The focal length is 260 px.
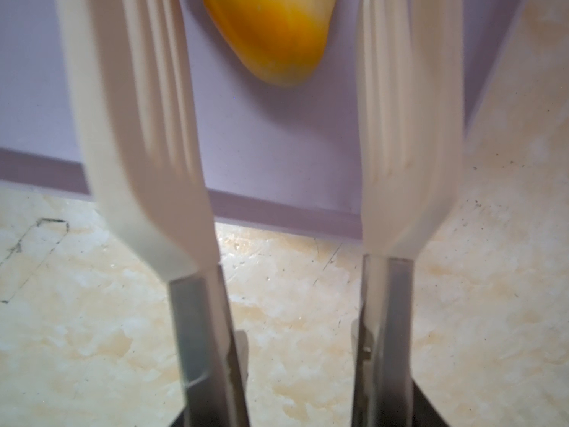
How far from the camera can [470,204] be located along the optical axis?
0.143 meters

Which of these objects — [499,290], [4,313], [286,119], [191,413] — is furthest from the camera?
[499,290]

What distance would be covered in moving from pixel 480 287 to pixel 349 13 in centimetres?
18.0

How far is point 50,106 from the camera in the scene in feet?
0.339

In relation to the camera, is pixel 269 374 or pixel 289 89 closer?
pixel 289 89

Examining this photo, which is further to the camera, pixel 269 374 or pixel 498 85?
pixel 269 374

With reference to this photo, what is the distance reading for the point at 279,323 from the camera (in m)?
0.162

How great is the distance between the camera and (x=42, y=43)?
95mm

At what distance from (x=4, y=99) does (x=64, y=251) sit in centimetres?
6.3

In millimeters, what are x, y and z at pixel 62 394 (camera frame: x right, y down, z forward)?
(-133, 102, 167)

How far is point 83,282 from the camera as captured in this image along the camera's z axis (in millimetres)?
139

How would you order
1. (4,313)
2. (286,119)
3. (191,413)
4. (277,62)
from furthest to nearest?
1. (4,313)
2. (286,119)
3. (277,62)
4. (191,413)

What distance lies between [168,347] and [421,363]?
18.2 centimetres

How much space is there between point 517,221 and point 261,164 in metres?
0.162

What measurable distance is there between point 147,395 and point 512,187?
0.256 metres

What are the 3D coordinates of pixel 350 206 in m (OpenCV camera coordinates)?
(0.035, -0.004, 0.132)

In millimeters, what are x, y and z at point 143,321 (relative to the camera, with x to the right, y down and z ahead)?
(-78, 57, 152)

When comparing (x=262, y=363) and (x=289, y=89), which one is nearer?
(x=289, y=89)

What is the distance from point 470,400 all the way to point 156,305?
0.894 ft

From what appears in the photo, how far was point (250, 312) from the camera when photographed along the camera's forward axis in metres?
0.157

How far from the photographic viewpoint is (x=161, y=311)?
0.494ft

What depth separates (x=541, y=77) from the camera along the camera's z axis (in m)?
0.118

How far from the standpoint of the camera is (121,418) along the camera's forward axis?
0.181 m
